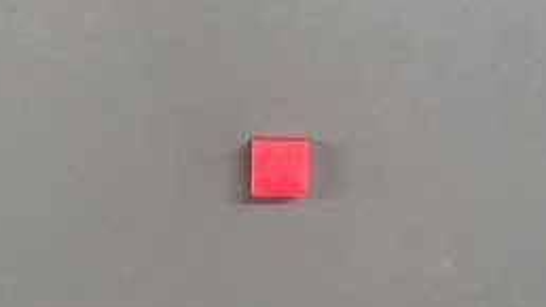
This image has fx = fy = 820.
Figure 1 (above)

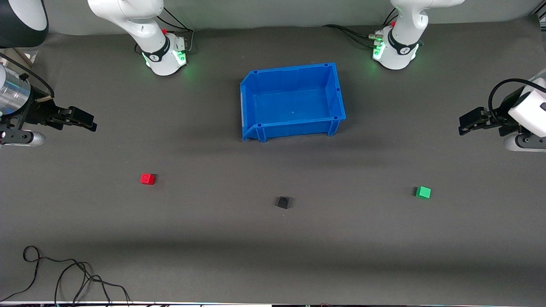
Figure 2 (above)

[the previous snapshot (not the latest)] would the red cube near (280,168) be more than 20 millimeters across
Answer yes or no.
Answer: yes
